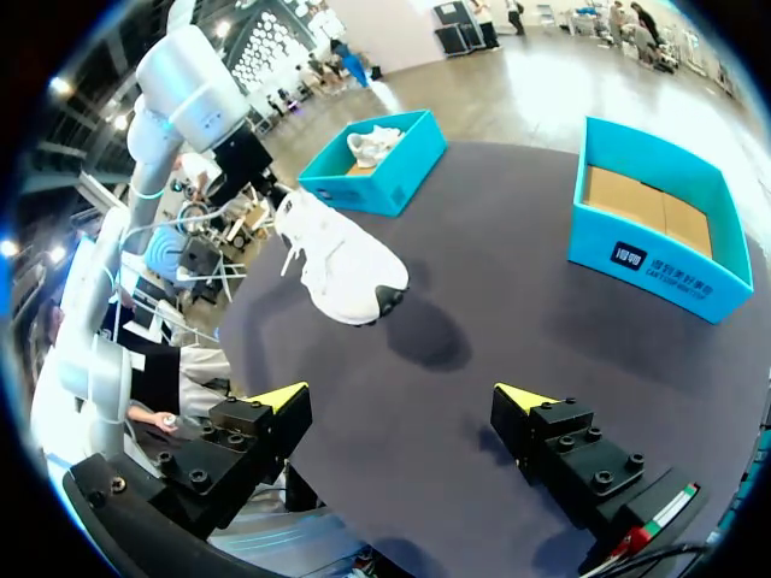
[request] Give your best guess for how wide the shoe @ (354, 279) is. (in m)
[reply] 0.092 m
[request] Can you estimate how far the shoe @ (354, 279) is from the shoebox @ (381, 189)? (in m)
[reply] 0.376 m
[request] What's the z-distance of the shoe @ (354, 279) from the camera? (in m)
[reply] 0.244 m
